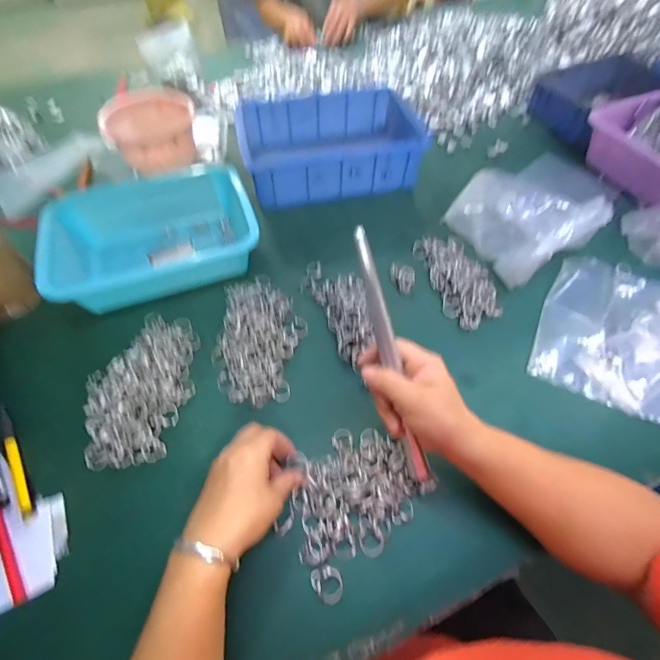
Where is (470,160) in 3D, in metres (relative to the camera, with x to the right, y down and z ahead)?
(0.265, -0.321, 0.676)

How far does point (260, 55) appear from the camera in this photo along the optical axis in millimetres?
903

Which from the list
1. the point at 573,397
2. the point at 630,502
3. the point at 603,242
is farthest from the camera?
the point at 603,242

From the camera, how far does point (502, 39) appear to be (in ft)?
2.674

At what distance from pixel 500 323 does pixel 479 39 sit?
0.738m

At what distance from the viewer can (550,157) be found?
0.669 metres

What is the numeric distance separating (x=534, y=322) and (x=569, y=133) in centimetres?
47.0

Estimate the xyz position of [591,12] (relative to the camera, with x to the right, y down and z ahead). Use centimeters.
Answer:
(66.2, -80.3, 90.5)

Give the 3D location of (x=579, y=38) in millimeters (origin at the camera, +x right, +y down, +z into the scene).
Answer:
(637, -744, 914)

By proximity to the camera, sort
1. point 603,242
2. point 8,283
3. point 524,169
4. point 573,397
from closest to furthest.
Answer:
point 573,397 → point 8,283 → point 603,242 → point 524,169

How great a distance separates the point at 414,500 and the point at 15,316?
1.798ft

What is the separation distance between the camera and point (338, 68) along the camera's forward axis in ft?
2.718

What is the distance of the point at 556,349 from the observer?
0.446 m

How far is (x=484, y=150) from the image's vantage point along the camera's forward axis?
689 mm

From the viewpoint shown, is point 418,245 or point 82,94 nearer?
point 418,245

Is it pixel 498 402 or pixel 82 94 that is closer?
pixel 498 402

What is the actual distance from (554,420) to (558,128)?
2.012ft

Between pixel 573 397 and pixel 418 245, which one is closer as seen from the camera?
pixel 573 397

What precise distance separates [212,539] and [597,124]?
791 mm

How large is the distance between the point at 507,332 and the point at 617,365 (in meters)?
0.128

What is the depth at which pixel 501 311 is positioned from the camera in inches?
18.69

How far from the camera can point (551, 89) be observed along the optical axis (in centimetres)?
68.1

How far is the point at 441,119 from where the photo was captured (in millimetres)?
735
